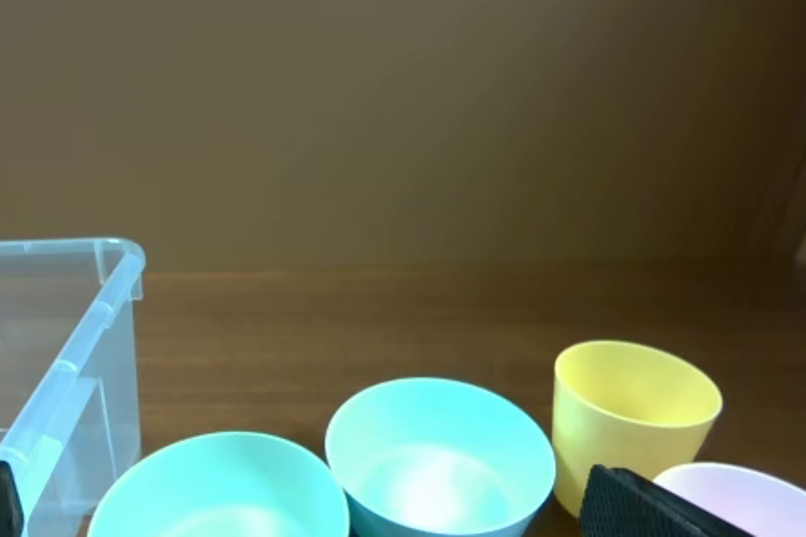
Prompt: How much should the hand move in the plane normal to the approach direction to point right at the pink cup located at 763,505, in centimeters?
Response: right: 18.3 centimeters; down: 11.4 centimeters

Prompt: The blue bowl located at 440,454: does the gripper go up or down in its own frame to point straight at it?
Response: down

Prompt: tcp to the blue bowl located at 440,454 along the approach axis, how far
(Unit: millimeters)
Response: roughly 218 millimeters

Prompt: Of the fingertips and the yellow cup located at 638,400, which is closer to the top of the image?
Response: the yellow cup located at 638,400

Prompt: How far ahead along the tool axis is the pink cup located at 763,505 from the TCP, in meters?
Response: roughly 0.109 meters

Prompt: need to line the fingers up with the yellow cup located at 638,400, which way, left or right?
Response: right

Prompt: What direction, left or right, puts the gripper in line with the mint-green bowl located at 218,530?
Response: left

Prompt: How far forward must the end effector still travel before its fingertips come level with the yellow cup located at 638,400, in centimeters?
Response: roughly 20.8 centimeters

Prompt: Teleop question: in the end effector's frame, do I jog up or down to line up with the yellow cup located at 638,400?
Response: down

